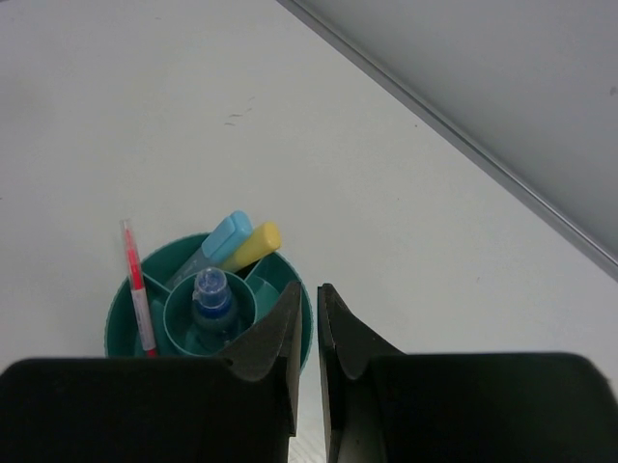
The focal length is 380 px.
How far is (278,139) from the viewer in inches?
19.22

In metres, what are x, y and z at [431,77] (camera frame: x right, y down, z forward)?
(0.175, -0.242, 0.575)

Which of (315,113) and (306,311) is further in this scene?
(315,113)

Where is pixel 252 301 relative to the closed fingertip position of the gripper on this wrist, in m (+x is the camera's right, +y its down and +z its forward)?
(-0.042, 0.024, 0.118)

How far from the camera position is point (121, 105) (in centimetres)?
47.2

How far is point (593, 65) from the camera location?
1.397 ft

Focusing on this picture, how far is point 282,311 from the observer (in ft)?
0.361

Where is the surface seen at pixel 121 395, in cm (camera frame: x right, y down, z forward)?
(-1.6, 1.3, 3.2)

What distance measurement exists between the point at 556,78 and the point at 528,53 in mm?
46

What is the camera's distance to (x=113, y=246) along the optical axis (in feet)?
1.265

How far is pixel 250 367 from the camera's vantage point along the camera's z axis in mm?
70

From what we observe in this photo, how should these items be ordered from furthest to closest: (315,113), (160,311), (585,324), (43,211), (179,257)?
(315,113), (585,324), (43,211), (179,257), (160,311)

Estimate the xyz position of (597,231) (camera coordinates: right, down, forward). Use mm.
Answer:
(382, -6, 510)

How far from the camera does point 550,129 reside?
19.39 inches

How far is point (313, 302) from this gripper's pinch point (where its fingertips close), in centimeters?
24.8

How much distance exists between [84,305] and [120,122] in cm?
23.0

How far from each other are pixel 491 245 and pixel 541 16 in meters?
0.272

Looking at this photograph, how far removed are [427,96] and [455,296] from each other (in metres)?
0.329

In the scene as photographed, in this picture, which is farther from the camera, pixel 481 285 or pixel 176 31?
pixel 176 31

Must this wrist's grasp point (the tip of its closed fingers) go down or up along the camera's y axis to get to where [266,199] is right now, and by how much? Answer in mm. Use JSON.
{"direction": "up", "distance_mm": 65}

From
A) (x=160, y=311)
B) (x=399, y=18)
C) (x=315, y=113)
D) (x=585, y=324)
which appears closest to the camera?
(x=160, y=311)

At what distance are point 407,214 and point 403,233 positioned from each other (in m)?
0.029

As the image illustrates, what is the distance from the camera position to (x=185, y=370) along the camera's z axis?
0.111ft

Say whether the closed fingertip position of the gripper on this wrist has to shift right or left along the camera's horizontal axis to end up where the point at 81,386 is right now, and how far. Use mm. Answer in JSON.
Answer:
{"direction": "left", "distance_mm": 17}

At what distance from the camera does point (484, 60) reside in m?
0.507

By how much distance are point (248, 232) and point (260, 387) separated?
237mm

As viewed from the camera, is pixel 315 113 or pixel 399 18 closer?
pixel 315 113
